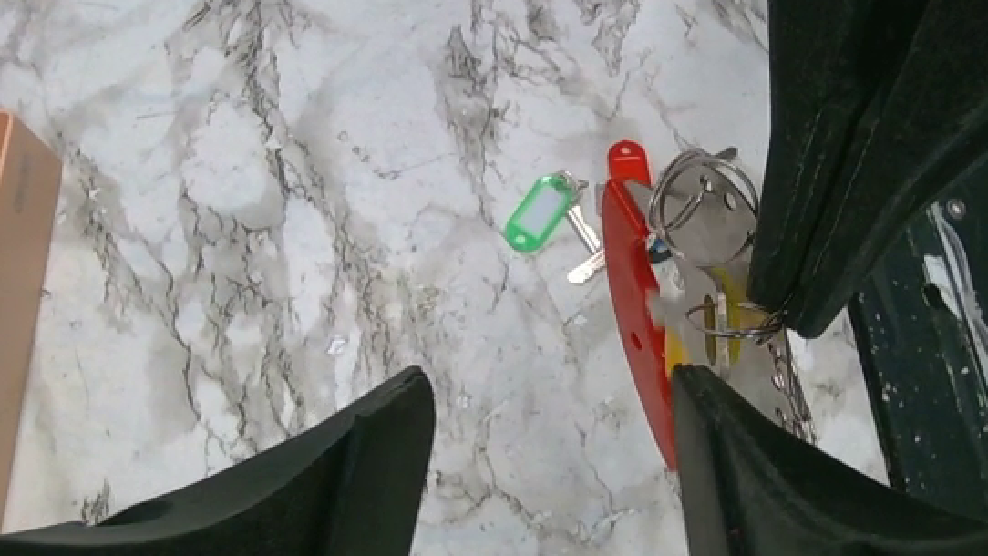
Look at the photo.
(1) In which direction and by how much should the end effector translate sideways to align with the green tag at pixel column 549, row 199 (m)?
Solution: Looks like 0.011 meters to the left.
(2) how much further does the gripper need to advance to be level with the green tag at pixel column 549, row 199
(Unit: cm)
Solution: Roughly 21.1 centimeters ahead of the tips.
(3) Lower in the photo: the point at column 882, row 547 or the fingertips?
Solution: The point at column 882, row 547 is lower in the photo.
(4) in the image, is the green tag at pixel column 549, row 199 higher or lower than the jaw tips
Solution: The green tag at pixel column 549, row 199 is higher in the image.
